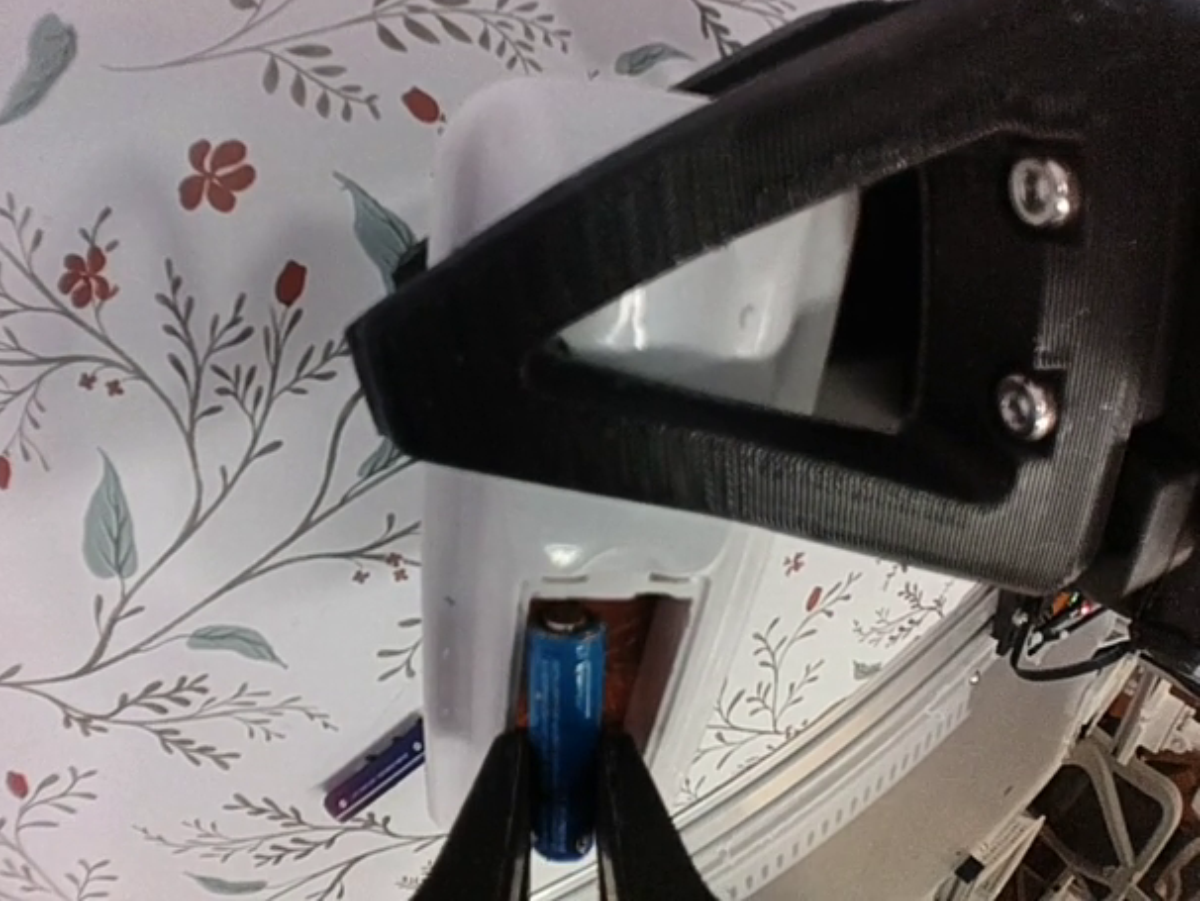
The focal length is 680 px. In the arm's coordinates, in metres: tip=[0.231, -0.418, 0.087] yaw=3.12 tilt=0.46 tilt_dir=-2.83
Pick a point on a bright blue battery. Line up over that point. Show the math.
Bright blue battery: pixel (563, 638)
Going straight down, the gripper lands at: (562, 765)
Error right in the image ~ -0.001 m
Error up in the image ~ 0.027 m
Image right, in the arm's axes = (cos(yaw), sin(yaw)) = (cos(3.12), sin(3.12)) = (-1.000, 0.022)
Image up, in the arm's axes = (-sin(yaw), cos(yaw)) = (-0.022, -1.000)
Move = error right * image right + error up * image up = -0.001 * (-1.000, 0.022) + 0.027 * (-0.022, -1.000) = (0.000, -0.027) m
Goal = tip + move = (0.231, -0.418) + (0.000, -0.027) = (0.231, -0.445) m
Length of the move = sqrt(0.000**2 + (-0.027)**2) = 0.027 m
Lined up to begin with (within 0.02 m)? 0.027 >= 0.02, so no
